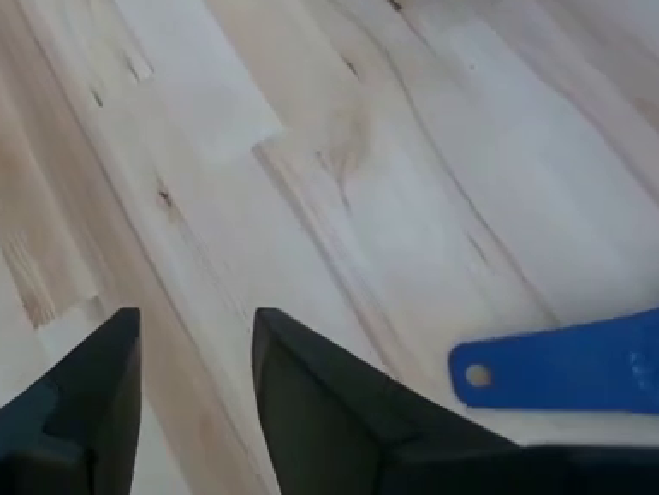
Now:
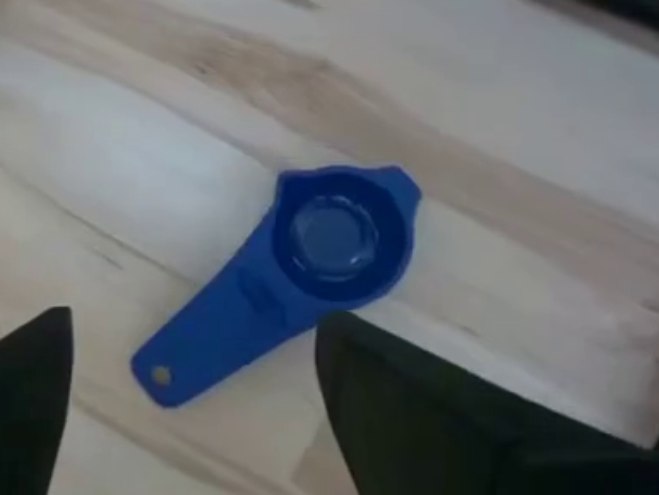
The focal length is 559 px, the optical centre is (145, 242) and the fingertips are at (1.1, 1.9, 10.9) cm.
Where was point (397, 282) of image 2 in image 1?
out of view
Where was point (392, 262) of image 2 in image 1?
out of view
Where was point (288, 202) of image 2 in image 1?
out of view
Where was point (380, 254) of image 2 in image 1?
out of view
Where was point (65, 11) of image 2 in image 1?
[565, 26]
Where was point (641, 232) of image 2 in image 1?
out of view
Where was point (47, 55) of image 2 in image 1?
[521, 58]
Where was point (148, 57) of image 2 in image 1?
[627, 104]
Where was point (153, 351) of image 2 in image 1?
[479, 353]
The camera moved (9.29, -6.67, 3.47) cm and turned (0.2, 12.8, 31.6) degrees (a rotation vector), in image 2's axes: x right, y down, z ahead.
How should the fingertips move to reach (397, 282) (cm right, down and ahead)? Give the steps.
In image 1: out of view, so can't triangulate
Estimated depth ≈ 22.9 cm
Right of the camera = (x − centre x) × depth ÷ focal length = (397 − 145) × 22.9 ÷ 559 = 10.3 cm
Down from the camera = (y − centre y) × depth ÷ focal length = (282 − 242) × 22.9 ÷ 559 = 1.6 cm
Offset = (right, down, depth) − fingertips = (10.3, 1.6, 22.9) − (1.1, 1.9, 10.9) = (9.2, -0.3, 12.0) cm
Is that point where the fingertips would close? no
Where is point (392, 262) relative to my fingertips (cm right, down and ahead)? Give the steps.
In image 1: out of view, so can't triangulate
Estimated depth ≈ 19.9 cm
Right of the camera = (x − centre x) × depth ÷ focal length = (392 − 145) × 19.9 ÷ 559 = 8.8 cm
Down from the camera = (y − centre y) × depth ÷ focal length = (262 − 242) × 19.9 ÷ 559 = 0.7 cm
Offset = (right, down, depth) − fingertips = (8.8, 0.7, 19.9) − (1.1, 1.9, 10.9) = (7.7, -1.2, 9.0) cm
Is that point where the fingertips would close? no
